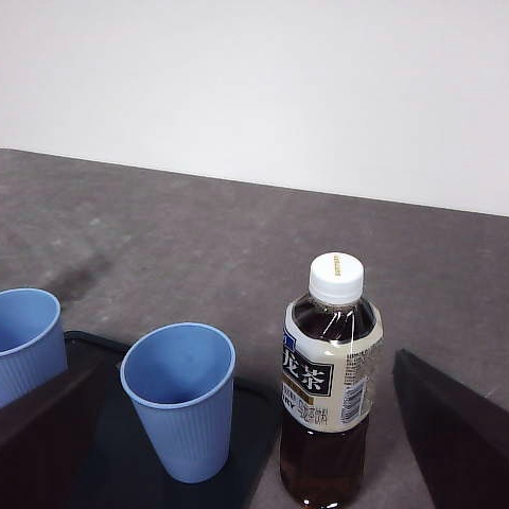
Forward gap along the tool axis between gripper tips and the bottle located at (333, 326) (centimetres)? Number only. 13.8
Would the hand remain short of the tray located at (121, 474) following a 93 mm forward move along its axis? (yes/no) yes
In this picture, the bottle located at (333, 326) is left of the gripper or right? right
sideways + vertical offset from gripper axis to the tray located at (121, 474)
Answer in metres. 0.104 to the left, then 0.237 down
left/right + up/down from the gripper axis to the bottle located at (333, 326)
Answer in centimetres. 4.8 to the right, then 6.7 down
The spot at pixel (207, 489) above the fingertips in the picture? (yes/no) no
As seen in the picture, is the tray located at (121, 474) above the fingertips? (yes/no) no
